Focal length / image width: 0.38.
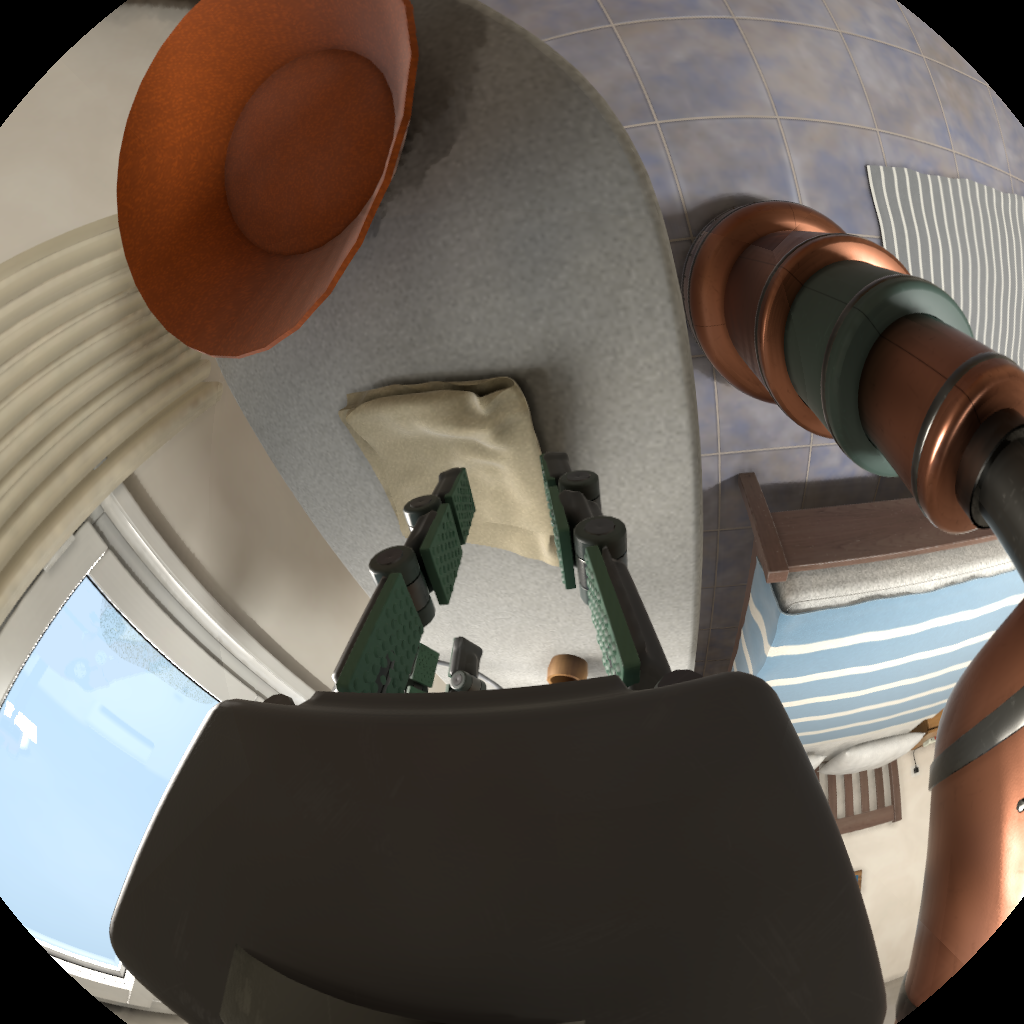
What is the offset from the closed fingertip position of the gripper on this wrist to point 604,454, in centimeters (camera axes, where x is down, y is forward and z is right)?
(-3.2, 7.1, 6.2)

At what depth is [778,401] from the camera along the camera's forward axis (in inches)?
21.22

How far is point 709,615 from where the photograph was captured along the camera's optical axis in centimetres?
161.0

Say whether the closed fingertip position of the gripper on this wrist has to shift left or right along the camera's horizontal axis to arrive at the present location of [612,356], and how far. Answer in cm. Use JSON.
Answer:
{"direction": "right", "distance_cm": 5.9}

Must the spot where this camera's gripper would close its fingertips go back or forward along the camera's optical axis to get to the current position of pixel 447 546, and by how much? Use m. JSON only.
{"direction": "back", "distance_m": 0.033}

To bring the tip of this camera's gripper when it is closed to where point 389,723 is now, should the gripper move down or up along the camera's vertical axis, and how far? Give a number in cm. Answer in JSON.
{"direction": "down", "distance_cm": 3.3}

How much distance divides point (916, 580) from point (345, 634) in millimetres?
1506

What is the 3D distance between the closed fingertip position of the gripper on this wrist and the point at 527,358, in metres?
0.095

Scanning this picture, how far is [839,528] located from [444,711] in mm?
1206

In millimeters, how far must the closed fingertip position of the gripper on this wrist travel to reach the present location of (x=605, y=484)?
109

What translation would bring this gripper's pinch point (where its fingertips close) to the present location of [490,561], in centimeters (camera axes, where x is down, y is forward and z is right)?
(4.8, 16.9, -1.6)

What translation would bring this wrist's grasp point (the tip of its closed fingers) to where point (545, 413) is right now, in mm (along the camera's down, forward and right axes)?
(-56, 63, 24)

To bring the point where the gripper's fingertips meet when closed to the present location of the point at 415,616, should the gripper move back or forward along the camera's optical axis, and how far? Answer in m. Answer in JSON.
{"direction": "back", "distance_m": 0.054}

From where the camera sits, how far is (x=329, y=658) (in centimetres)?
77.2

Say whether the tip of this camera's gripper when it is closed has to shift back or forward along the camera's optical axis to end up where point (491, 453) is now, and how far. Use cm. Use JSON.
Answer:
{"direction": "forward", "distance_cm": 7.5}

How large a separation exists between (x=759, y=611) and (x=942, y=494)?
87.9 centimetres

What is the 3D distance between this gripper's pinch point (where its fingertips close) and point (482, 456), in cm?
8.6

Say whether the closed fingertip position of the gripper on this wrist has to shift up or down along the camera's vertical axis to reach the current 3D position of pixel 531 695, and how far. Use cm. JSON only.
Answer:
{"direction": "down", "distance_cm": 3.1}

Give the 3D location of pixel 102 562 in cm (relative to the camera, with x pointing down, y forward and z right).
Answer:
(8.3, 37.1, -67.1)

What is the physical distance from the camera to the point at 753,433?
1.027 metres
